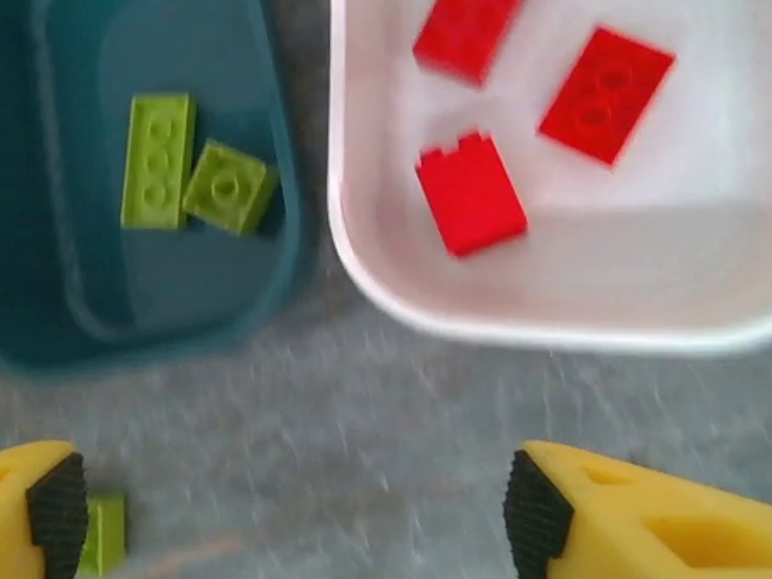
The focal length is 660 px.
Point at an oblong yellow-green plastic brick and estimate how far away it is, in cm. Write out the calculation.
Position in the image: (163, 117)
Opposite edges: (152, 227), (165, 95)
Apparent span = √((165 - 152)² + (227 - 95)²) = 133 px
Physical span ≈ 6.5 cm
Depth = focal length · physical span / apparent span = 660 · 6.5 / 133 = 32.3 cm
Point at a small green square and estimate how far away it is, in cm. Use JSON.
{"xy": [104, 554], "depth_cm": 30.1}
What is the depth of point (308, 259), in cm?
30.6
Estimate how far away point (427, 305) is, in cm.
23.5
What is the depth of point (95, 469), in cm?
33.1
